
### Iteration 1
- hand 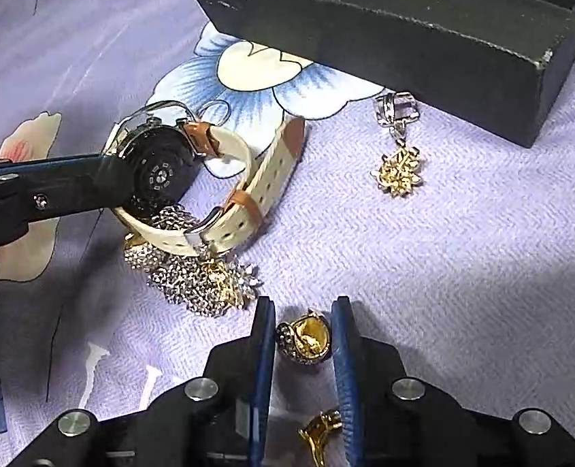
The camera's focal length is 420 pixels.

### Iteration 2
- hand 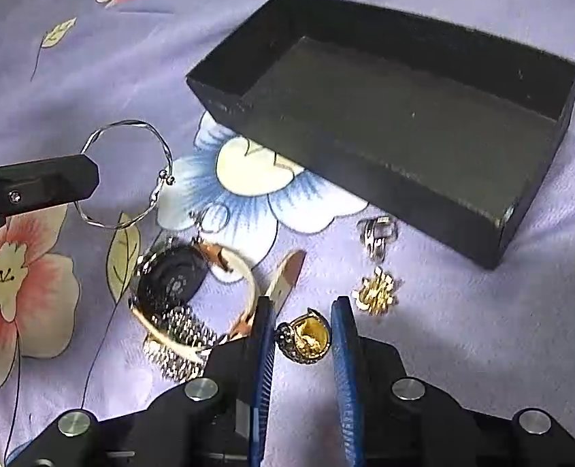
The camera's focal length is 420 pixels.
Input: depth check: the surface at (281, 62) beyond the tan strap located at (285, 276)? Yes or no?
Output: Yes
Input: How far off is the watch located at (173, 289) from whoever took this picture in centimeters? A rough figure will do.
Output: It's about 20 centimeters away.
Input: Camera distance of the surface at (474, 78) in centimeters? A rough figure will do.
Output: About 20 centimeters.
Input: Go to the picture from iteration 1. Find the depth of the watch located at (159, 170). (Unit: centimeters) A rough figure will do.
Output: It's about 17 centimeters away.
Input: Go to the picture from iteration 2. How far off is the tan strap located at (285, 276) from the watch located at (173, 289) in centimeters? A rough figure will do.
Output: Just about 6 centimeters.
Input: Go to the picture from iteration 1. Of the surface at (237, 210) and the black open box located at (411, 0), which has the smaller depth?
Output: The surface at (237, 210).
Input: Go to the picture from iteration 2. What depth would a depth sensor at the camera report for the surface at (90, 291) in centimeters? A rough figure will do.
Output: 23 centimeters, roughly.
